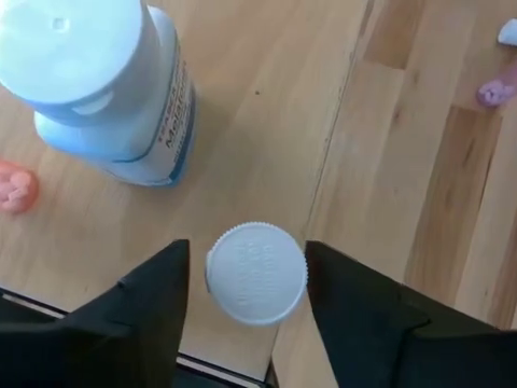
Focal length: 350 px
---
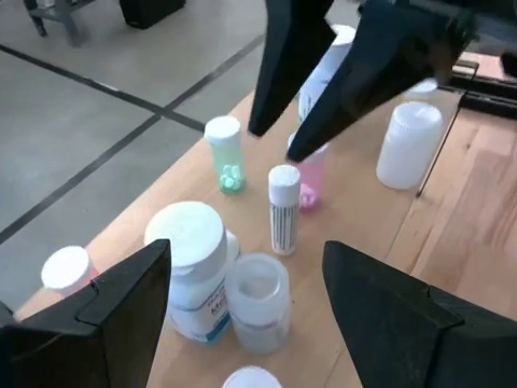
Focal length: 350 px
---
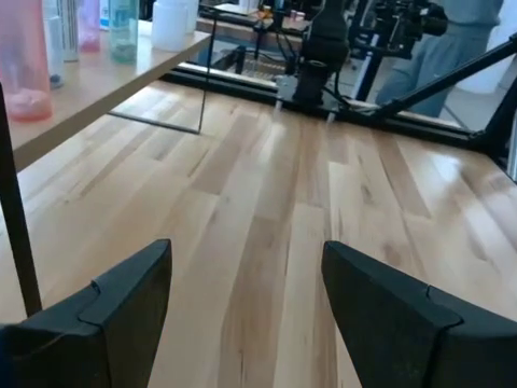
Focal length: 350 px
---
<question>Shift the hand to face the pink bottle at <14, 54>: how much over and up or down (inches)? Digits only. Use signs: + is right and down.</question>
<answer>[-4.2, -2.5]</answer>
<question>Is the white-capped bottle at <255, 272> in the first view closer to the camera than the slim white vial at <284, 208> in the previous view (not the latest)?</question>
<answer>Yes.</answer>
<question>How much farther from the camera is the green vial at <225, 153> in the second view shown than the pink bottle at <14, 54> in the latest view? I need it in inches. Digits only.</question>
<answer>4.2</answer>
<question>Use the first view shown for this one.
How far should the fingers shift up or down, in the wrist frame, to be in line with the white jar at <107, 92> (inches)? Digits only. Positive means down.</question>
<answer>-2.0</answer>
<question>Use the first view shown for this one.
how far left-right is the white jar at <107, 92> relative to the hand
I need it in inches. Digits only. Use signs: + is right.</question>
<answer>-1.5</answer>
